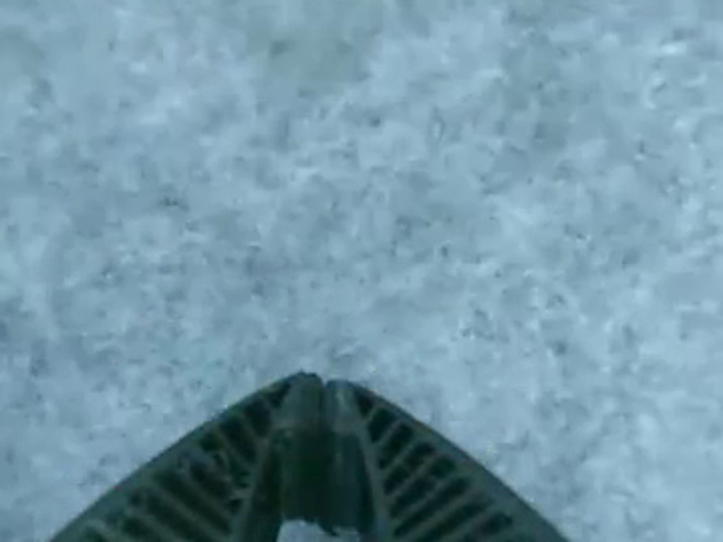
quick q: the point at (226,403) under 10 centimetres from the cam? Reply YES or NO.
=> NO
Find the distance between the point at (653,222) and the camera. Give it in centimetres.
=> Roughly 11.5 centimetres from the viewpoint.
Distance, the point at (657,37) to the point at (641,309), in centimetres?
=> roughly 3.4 centimetres
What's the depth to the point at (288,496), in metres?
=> 0.111 metres, roughly.
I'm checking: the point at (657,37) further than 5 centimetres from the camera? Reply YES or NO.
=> YES
